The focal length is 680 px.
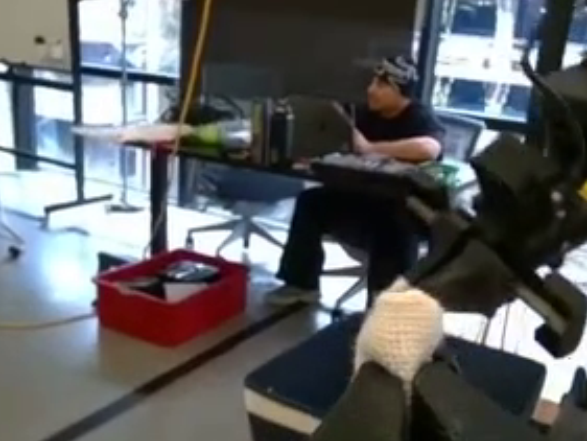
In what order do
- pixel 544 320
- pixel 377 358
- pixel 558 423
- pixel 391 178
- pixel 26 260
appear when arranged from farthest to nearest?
pixel 26 260 > pixel 391 178 > pixel 558 423 > pixel 544 320 > pixel 377 358

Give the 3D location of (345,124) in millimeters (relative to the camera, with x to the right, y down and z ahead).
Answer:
(209, -372, 2679)

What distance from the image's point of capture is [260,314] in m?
3.192

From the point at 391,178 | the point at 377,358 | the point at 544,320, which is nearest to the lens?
the point at 377,358

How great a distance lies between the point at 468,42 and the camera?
348.5 centimetres

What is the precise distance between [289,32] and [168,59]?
95.3cm

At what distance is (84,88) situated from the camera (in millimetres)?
4598

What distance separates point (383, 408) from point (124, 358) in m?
2.744

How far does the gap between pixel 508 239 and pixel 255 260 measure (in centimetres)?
323.1

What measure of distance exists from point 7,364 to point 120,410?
1.850ft

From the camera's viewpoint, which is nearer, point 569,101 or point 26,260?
point 569,101

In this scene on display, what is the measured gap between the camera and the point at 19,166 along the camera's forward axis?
4.906m

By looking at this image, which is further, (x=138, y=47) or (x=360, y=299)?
(x=138, y=47)

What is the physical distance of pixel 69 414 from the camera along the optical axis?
7.486ft

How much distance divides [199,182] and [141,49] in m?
1.188

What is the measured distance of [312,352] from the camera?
833 mm

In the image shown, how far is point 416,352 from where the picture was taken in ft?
0.326

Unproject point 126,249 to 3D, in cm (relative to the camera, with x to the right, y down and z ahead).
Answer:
(-91.8, 16.8, 381.9)

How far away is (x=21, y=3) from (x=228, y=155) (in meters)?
2.501

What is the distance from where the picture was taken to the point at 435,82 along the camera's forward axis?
359.2cm

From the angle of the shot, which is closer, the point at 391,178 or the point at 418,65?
the point at 391,178

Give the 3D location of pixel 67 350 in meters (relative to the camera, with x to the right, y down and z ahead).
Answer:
(-0.893, 0.519, 2.722)

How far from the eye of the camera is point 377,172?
2.385m
